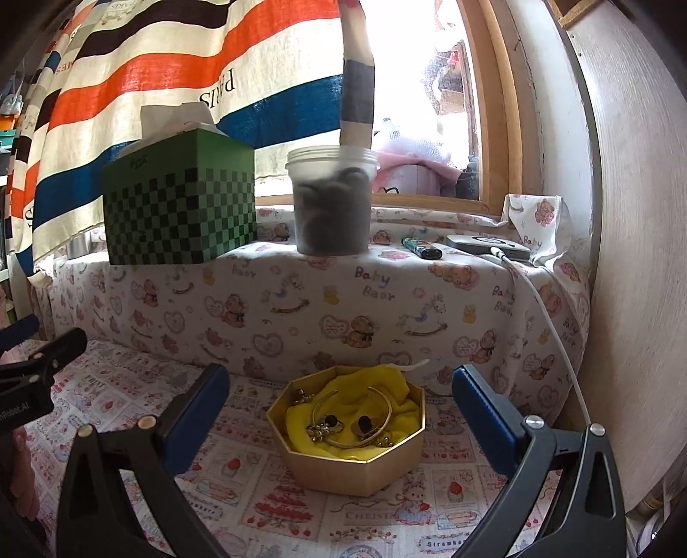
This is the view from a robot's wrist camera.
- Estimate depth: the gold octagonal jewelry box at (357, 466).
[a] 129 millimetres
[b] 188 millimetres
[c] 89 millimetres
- [a] 129 millimetres
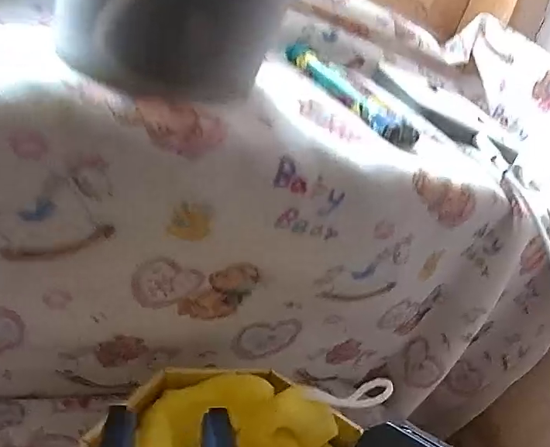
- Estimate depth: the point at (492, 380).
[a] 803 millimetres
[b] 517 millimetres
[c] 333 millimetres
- [c] 333 millimetres
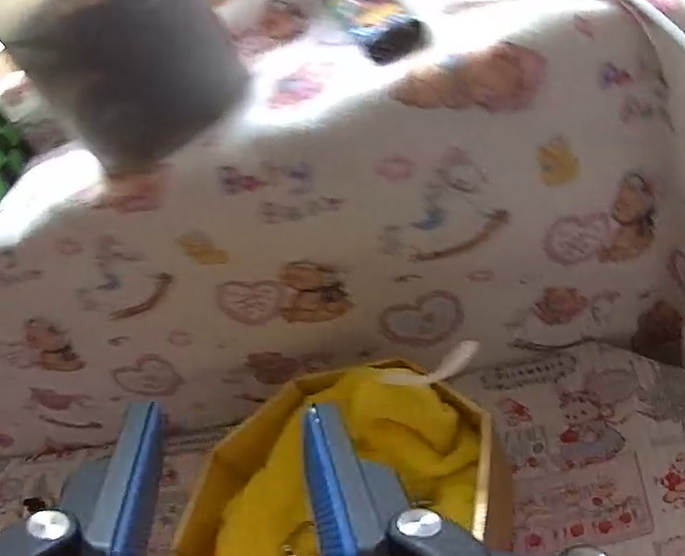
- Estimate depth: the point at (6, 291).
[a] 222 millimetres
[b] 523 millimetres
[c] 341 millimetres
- [a] 222 millimetres
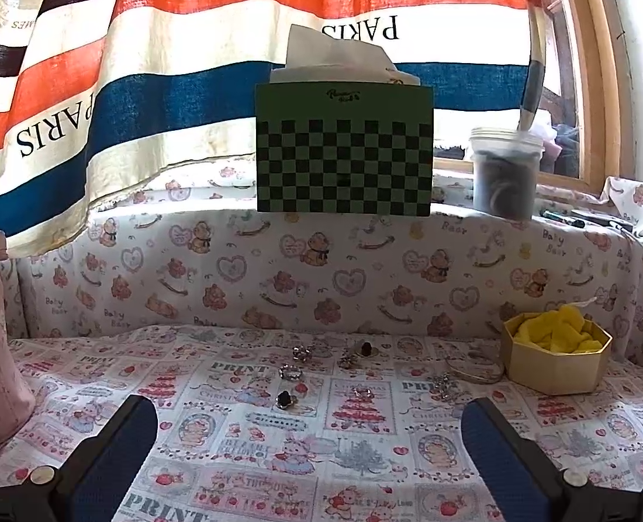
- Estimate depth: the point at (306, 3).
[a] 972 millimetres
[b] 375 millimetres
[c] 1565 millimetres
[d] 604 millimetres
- [b] 375 millimetres
